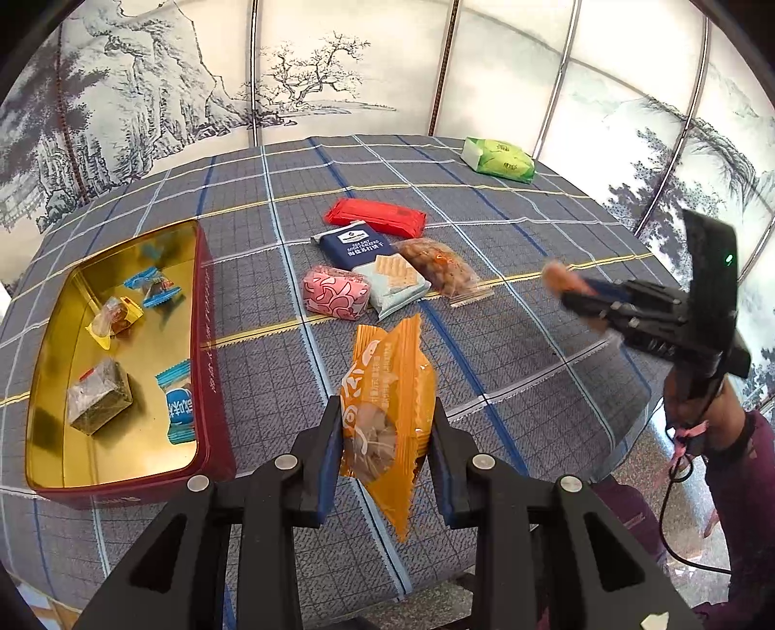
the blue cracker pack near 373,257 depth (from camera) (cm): 26.9
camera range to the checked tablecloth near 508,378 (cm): 22.2
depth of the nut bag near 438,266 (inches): 10.6
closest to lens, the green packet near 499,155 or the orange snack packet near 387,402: orange snack packet
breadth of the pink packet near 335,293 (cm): 5.2
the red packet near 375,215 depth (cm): 32.2
